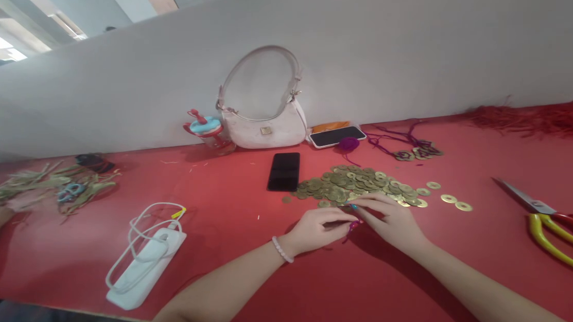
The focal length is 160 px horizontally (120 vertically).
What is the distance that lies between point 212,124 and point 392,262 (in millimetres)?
542

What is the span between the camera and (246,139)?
0.497 metres

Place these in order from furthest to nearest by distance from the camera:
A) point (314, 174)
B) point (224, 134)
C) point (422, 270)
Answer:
point (224, 134), point (314, 174), point (422, 270)

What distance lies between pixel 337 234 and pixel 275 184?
20.5 centimetres

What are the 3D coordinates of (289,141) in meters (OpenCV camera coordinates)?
(0.009, -0.076, 0.484)

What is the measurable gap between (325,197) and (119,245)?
1.651 ft

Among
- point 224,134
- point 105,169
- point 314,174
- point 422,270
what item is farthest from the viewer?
point 105,169

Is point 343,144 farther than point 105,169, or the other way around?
point 105,169

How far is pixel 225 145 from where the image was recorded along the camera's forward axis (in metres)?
0.519

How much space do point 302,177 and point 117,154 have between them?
2.846 feet

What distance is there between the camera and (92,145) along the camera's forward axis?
0.710m

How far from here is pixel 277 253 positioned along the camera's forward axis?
0.828 ft

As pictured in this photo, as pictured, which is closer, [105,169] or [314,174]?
[314,174]

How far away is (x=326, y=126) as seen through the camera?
1.742 feet

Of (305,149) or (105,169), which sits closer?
(305,149)

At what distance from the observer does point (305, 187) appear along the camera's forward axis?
393 mm

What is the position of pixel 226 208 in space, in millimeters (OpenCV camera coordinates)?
(-146, 153, 381)

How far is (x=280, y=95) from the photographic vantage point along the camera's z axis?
44.7cm

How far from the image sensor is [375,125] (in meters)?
0.537

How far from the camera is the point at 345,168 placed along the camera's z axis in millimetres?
423

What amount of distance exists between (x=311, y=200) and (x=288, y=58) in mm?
428

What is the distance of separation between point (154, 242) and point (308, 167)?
0.407 meters

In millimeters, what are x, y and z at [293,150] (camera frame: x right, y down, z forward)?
(20, -45, 503)
